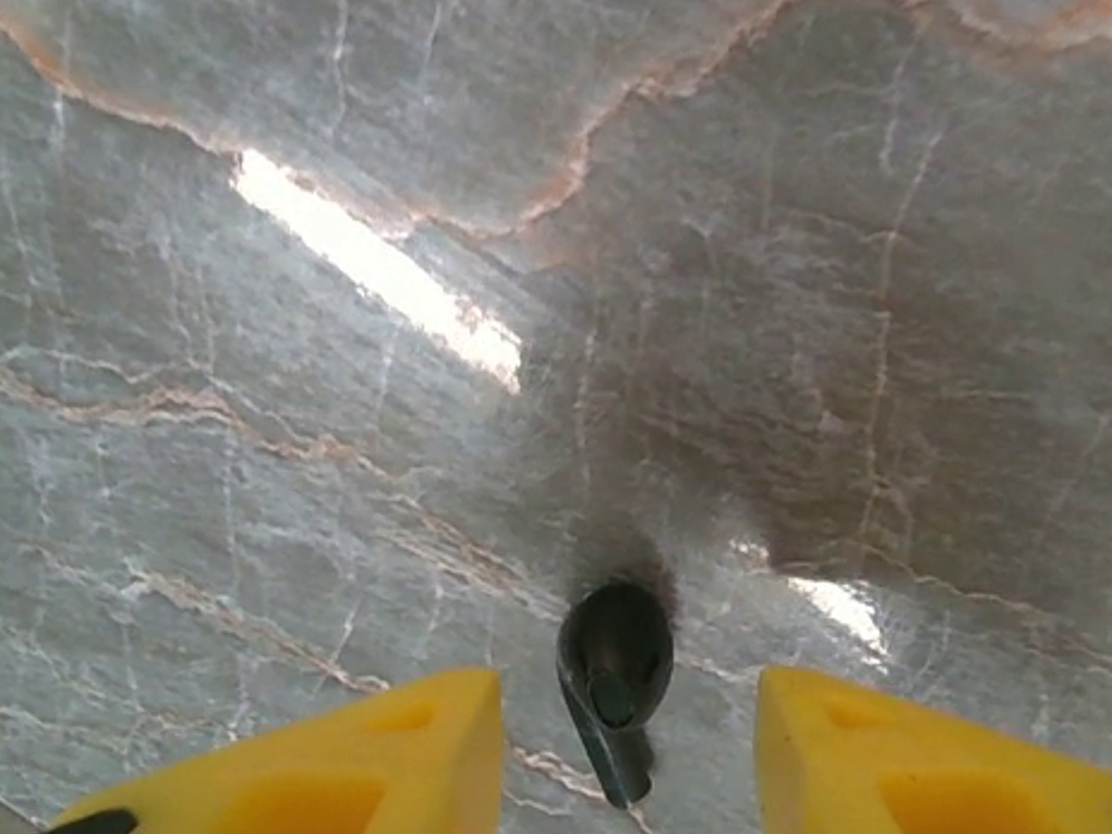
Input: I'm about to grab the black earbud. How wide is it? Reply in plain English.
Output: A gripper closing on the black earbud needs an opening of about 1.1 cm.
